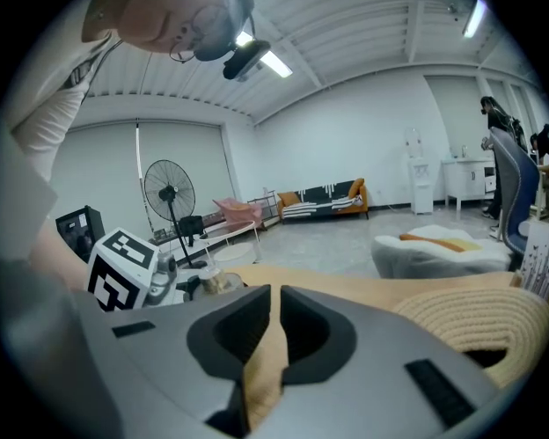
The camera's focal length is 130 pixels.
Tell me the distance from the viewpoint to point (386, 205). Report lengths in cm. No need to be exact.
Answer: About 211cm.
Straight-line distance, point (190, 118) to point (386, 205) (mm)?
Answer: About 4169mm.
